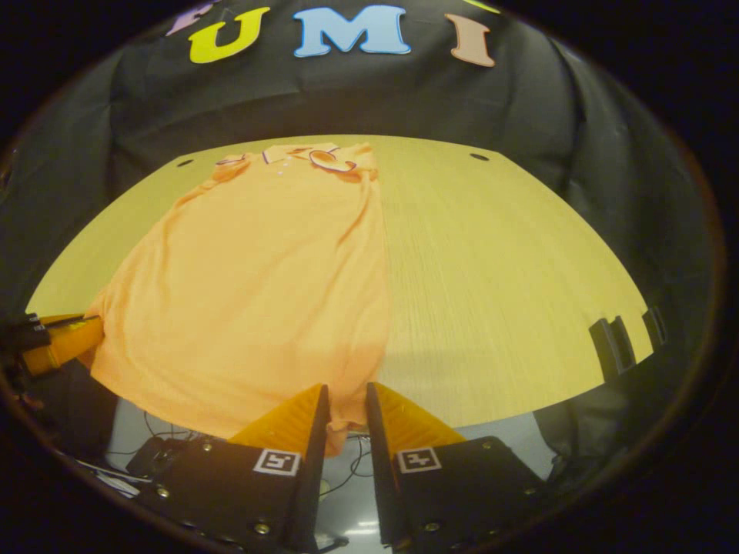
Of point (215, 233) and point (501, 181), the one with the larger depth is point (501, 181).
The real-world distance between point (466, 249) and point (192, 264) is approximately 29.7 cm.
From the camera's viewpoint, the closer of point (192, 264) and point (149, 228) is point (192, 264).
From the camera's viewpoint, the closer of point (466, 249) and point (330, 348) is point (330, 348).
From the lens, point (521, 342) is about 17.7 cm away.
